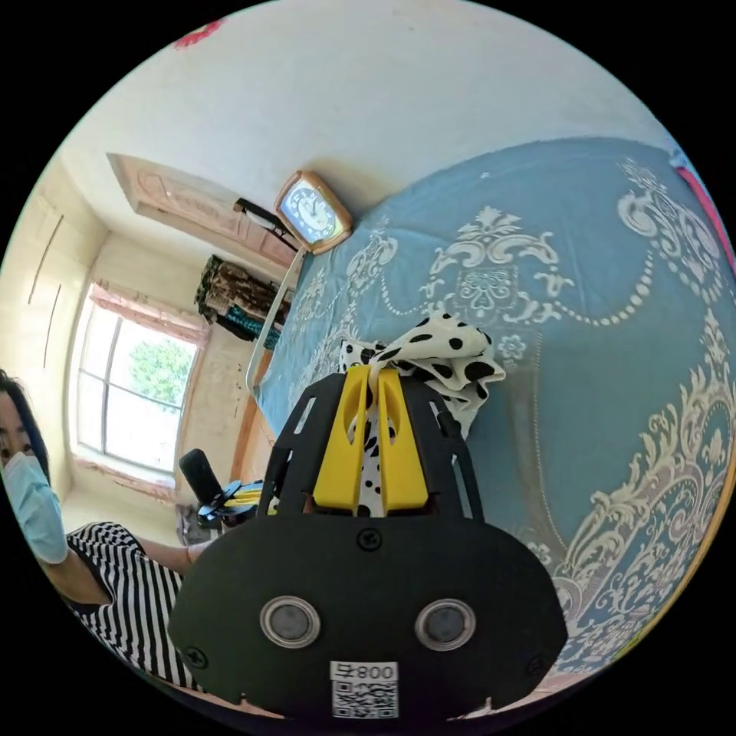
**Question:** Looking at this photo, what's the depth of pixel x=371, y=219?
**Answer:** Approximately 29.6in

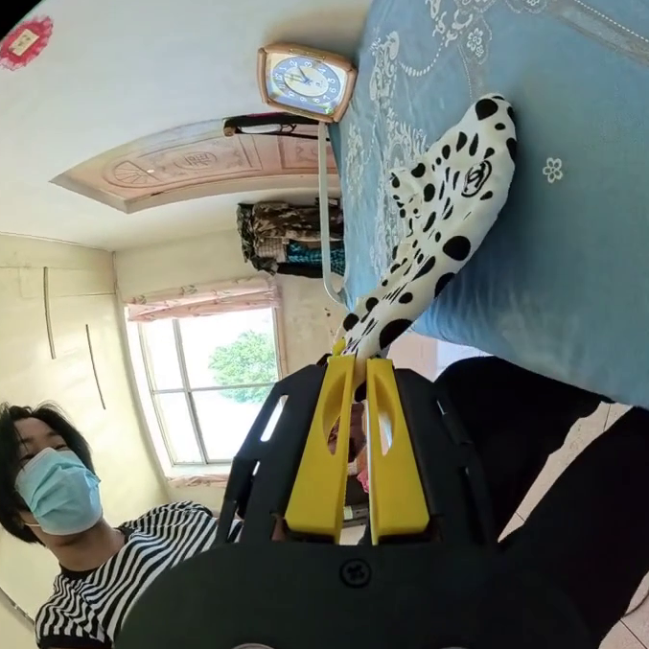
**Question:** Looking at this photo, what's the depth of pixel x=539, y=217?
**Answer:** Approximately 7.1in

